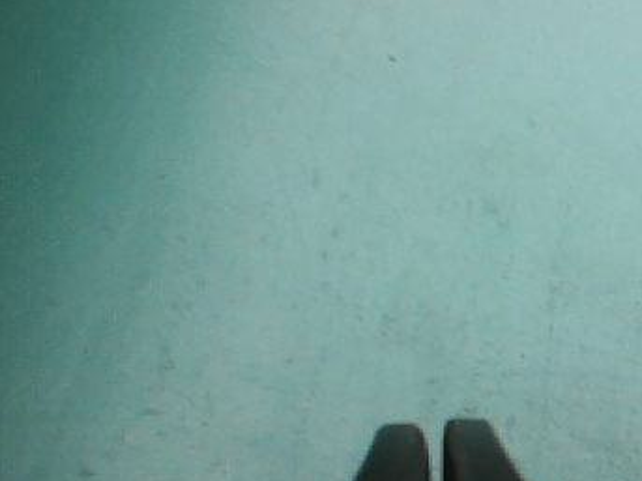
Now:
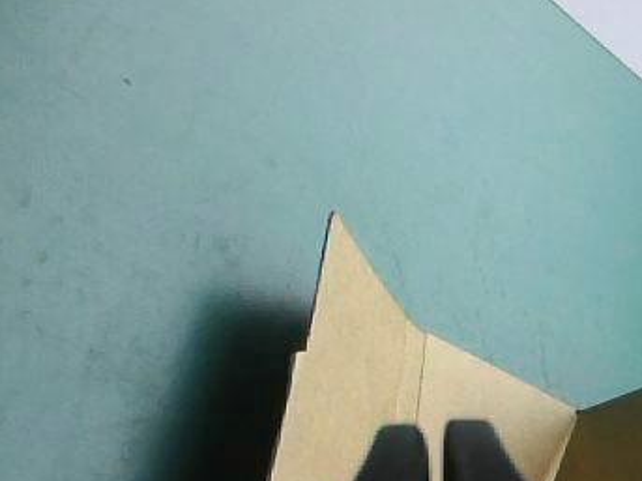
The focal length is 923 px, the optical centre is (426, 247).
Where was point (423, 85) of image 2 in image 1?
out of view
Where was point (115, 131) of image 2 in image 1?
[385, 108]
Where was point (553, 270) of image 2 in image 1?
out of view
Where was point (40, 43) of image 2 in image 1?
[313, 32]
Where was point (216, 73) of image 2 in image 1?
[471, 40]
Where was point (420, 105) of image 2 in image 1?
out of view
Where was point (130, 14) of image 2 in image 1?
out of view
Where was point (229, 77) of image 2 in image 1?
[484, 42]
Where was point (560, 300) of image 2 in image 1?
out of view
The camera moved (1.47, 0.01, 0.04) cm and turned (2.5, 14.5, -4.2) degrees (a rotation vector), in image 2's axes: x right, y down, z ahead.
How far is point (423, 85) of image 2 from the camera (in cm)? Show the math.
Same point in image 1: out of view, so can't triangulate
Depth by eye ≈ 51.5 cm
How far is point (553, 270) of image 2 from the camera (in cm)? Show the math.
Same point in image 1: out of view, so can't triangulate
Depth by eye ≈ 54.2 cm
